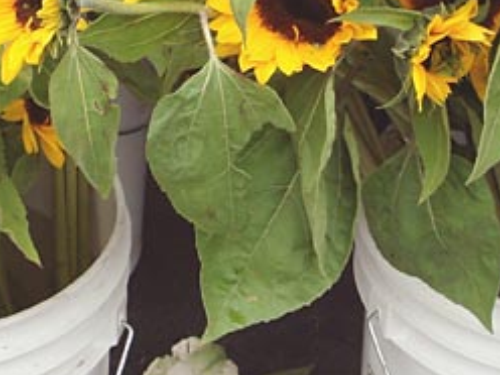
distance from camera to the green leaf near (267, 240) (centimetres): 182
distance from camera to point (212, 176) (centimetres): 177
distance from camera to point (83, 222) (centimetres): 210
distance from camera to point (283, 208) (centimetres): 182
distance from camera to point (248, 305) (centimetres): 181
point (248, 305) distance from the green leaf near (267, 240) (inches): 2
